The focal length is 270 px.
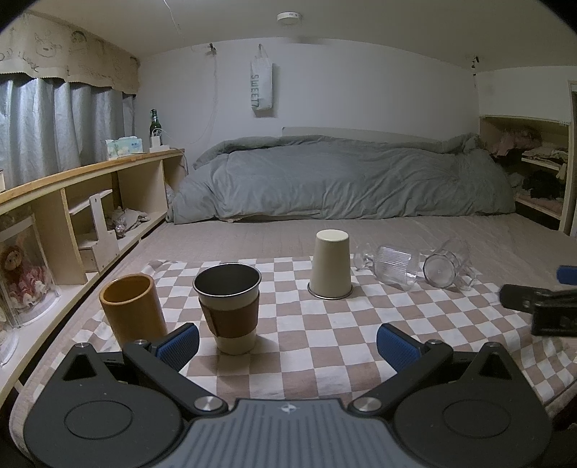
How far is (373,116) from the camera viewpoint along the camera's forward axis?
4.455 feet

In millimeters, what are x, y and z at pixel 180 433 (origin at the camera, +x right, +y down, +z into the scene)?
(-24, 39, 48)

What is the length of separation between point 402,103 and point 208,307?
1644 millimetres

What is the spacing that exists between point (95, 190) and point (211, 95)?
0.821m

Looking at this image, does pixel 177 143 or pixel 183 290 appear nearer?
pixel 183 290

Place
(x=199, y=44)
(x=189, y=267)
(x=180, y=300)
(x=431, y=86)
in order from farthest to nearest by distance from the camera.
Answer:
(x=431, y=86), (x=199, y=44), (x=189, y=267), (x=180, y=300)

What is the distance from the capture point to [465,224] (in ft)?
3.491

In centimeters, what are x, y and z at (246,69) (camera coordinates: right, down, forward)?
(-22.7, -107.1, 119.4)

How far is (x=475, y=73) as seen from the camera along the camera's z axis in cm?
102.3

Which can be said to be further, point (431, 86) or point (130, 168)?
point (431, 86)

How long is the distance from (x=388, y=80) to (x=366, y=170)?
67.9 centimetres

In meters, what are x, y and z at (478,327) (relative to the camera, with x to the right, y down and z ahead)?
(0.315, 0.106, 0.353)

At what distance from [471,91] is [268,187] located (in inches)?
64.36

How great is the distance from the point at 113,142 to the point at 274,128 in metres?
0.855

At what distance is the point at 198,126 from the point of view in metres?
1.316

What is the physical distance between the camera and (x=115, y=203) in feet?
3.543

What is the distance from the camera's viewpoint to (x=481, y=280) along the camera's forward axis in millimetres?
479

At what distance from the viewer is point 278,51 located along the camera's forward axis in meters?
1.156

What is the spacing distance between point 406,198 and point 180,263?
105.0 cm

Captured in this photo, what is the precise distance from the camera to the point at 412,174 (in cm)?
122.0

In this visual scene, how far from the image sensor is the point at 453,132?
139.6cm

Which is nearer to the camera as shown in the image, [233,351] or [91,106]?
[233,351]

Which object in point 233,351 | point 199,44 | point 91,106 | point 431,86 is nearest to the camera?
point 233,351
